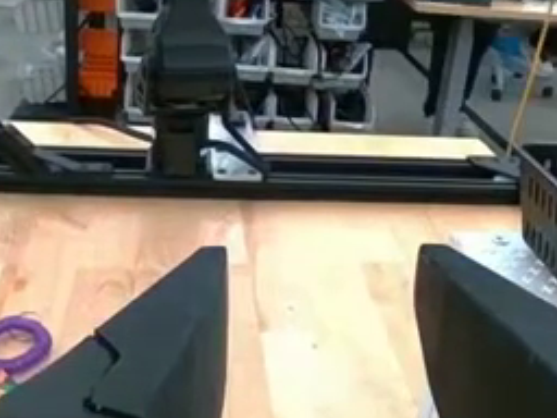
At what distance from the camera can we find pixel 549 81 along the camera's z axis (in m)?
3.822

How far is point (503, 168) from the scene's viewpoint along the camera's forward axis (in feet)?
2.543

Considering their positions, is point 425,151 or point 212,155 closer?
point 212,155

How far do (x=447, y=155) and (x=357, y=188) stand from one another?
16.9 cm

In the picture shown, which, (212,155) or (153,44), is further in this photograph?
(212,155)

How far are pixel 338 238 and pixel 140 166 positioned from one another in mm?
223

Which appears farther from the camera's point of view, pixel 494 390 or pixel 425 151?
pixel 425 151

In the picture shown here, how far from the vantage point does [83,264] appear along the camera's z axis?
57.3cm

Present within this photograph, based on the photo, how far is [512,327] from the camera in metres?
0.078

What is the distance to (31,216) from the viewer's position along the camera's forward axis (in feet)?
2.091

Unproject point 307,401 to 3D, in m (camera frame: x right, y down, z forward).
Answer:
(0.018, 0.122, 0.459)

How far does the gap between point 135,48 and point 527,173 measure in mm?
2050

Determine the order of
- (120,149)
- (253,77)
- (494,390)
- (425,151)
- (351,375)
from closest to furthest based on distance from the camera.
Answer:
(494,390)
(351,375)
(120,149)
(425,151)
(253,77)

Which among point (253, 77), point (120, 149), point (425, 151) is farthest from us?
point (253, 77)

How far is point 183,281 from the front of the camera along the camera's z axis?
0.091m

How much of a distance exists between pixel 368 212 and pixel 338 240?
69 mm

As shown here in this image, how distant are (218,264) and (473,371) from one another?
3.6 cm

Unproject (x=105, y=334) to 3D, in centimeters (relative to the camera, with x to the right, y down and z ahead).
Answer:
(-1.8, 1.3, 7.5)

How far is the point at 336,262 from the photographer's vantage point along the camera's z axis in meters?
0.612

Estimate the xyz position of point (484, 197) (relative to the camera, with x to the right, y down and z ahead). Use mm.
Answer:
(212, -14, 737)

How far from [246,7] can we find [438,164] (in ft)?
5.350

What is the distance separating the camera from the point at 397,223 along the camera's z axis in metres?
0.687

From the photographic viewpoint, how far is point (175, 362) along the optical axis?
0.069 meters
